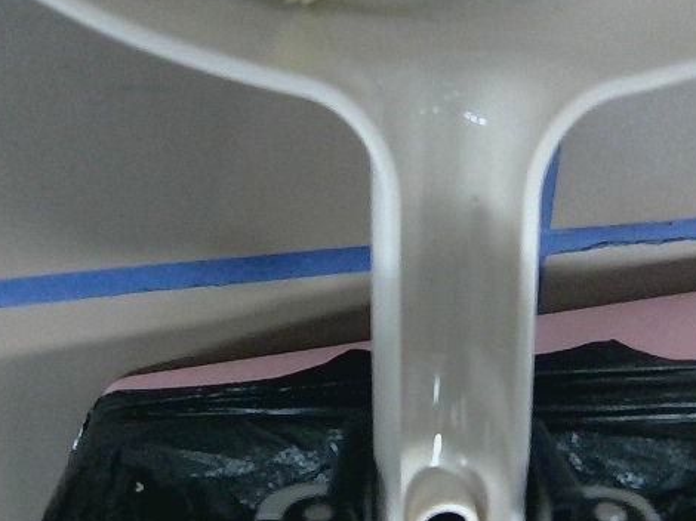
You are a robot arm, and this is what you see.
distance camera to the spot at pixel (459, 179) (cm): 12.6
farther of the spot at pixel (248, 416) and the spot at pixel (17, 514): spot at pixel (17, 514)
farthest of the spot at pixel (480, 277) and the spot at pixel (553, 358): spot at pixel (553, 358)
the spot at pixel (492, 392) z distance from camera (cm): 12.8
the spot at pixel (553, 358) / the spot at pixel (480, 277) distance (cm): 6.8
